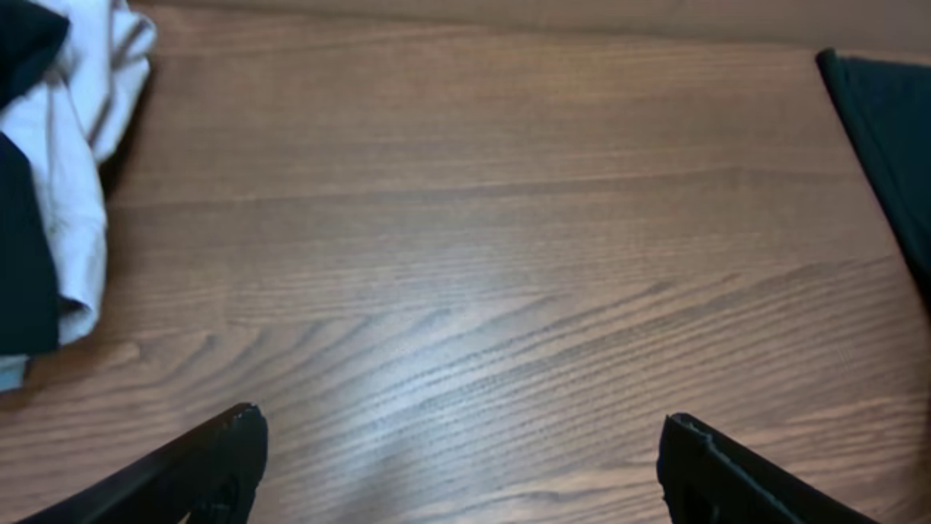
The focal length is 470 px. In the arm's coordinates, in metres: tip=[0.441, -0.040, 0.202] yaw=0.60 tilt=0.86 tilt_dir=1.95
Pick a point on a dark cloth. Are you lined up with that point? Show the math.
Dark cloth: at (34, 28)
Spot straight below the gripper: (378, 443)
Gap right in the picture ≈ -0.182 m
Gap up in the picture ≈ 0.179 m
Picture right, in the arm's axes = (cos(yaw), sin(yaw)) = (cos(0.60), sin(0.60)) = (0.825, 0.565)
Picture up, in the arm's axes = (-sin(yaw), cos(yaw)) = (-0.565, 0.825)
Move = gap right × picture right + gap up × picture up = -0.182 × (0.825, 0.565) + 0.179 × (-0.565, 0.825) = (-0.251, 0.045) m
New position = tip + move = (0.441, -0.040) + (-0.251, 0.045) = (0.190, 0.005) m
Distance to move = √((-0.251)² + 0.045²) = 0.255 m
Lined up (within 0.02 m)? 0.255 ≥ 0.02, so no
